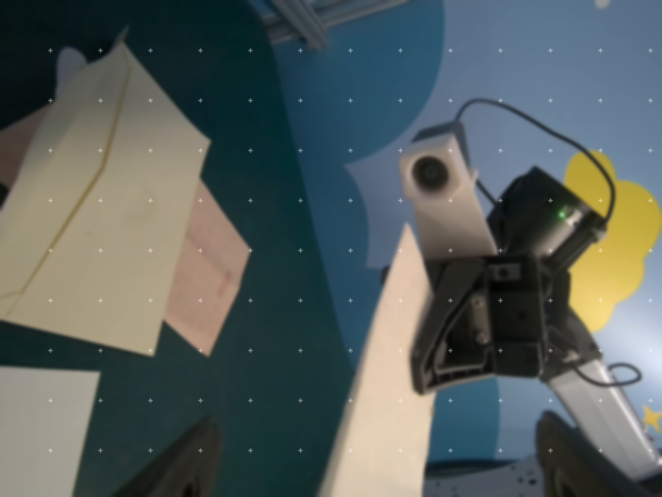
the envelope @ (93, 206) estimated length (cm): 21.5
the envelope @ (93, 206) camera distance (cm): 21.9
